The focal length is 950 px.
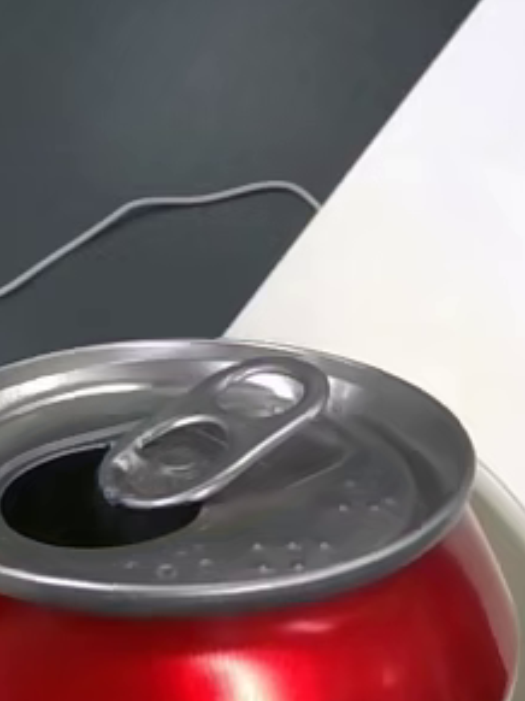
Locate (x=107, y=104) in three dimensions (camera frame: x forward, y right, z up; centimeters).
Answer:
(141.2, -23.1, 36.1)

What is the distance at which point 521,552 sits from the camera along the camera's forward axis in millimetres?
240

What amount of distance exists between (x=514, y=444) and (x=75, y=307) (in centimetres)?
88.9

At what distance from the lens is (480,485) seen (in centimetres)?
24.1

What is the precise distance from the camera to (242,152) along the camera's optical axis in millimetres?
1405

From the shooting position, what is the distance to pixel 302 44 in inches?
58.15

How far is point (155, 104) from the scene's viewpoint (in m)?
1.419

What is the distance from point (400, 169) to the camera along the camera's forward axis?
547mm

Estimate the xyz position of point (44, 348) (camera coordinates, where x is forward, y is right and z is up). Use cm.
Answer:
(127.0, -29.7, 0.2)

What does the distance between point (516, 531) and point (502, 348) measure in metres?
0.292

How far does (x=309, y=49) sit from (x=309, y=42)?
0.013m

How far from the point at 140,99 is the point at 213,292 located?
32.7cm

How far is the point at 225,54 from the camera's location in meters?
1.460

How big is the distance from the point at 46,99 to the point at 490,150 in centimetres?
99.0

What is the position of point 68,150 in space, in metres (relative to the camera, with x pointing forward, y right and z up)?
(1.381, -0.283, 0.289)

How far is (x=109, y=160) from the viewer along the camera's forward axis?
1381mm

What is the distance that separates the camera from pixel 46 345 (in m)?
1.272
